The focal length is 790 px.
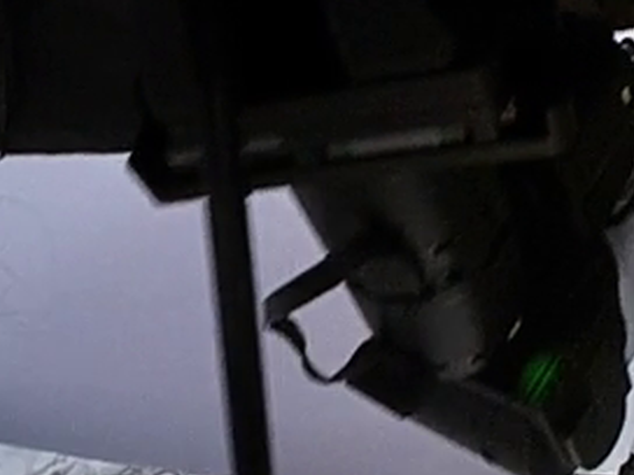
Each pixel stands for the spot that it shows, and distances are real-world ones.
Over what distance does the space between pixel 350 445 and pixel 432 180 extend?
605 mm

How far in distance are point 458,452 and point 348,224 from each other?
23.63 inches

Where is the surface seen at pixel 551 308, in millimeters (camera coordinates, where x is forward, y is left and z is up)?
(248, -77, -22)

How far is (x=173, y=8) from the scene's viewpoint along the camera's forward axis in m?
0.132

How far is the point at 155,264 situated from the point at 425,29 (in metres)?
0.642

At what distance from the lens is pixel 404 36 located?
134 millimetres

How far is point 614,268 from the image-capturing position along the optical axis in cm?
24.9

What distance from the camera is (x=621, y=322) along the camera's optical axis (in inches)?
9.93

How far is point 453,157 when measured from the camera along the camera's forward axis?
0.151 meters

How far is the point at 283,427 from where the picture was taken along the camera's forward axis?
0.747 m

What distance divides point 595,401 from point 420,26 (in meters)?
0.165

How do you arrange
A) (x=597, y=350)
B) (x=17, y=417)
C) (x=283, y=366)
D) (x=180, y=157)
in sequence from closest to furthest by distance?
(x=180, y=157), (x=597, y=350), (x=283, y=366), (x=17, y=417)

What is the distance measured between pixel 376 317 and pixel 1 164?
0.641 m

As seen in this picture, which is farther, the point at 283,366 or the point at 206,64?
the point at 283,366

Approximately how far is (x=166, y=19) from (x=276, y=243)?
0.586 metres

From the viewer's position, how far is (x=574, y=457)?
25.1cm

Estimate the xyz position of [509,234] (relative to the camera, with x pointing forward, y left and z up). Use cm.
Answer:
(21.7, -5.4, 0.1)

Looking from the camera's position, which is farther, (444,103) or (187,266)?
(187,266)

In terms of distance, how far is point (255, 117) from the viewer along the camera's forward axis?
0.147 m

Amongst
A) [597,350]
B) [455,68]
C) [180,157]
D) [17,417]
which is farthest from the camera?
[17,417]

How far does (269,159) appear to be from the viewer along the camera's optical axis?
6.11 inches

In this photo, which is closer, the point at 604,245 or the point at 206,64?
the point at 206,64

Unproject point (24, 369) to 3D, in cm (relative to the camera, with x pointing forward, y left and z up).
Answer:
(80.5, 31.7, -14.2)
